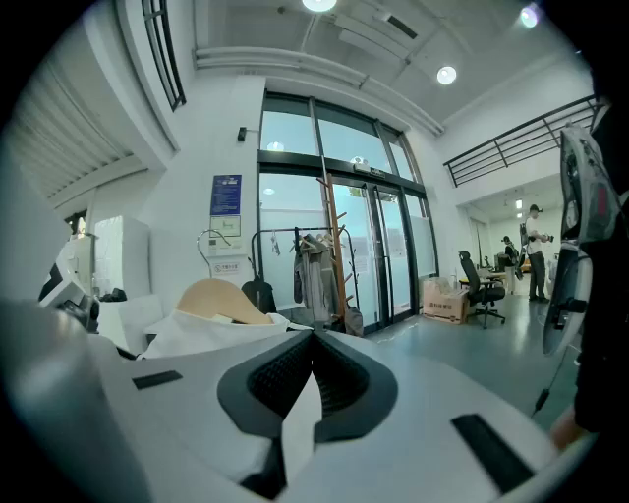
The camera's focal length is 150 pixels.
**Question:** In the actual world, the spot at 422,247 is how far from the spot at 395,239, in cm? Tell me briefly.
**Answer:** The spot at 422,247 and the spot at 395,239 sit about 86.5cm from each other.

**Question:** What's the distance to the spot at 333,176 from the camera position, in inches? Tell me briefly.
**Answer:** Along the camera's viewing axis, the spot at 333,176 is 81.3in out.

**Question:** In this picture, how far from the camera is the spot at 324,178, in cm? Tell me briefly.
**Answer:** The distance from the camera to the spot at 324,178 is 193.7cm.

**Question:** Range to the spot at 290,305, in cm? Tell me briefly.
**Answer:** The distance from the camera to the spot at 290,305 is 168.4cm.

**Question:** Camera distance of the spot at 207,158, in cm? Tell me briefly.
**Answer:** The spot at 207,158 has a depth from the camera of 123.5cm.

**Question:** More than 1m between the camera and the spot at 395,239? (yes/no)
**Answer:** yes

